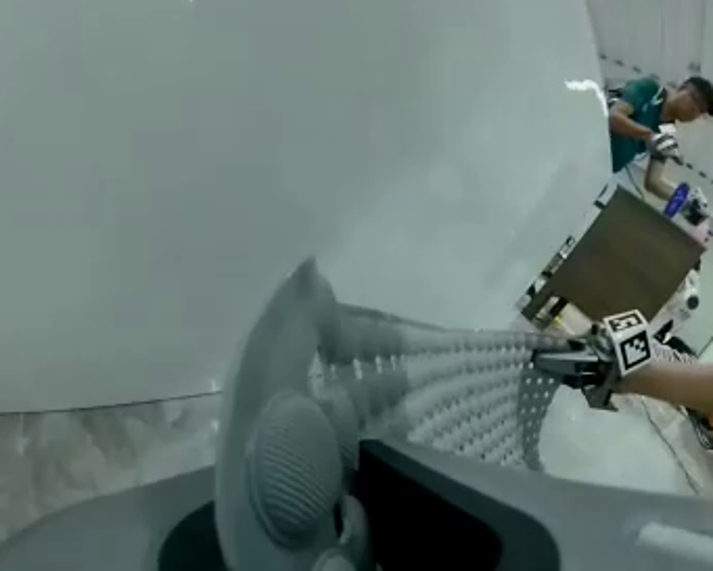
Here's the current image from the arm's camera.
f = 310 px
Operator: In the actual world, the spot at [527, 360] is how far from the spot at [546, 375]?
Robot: 6.3cm
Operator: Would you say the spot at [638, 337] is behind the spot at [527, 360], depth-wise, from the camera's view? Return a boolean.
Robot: false
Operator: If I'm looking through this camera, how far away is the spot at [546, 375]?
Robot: 52.7cm
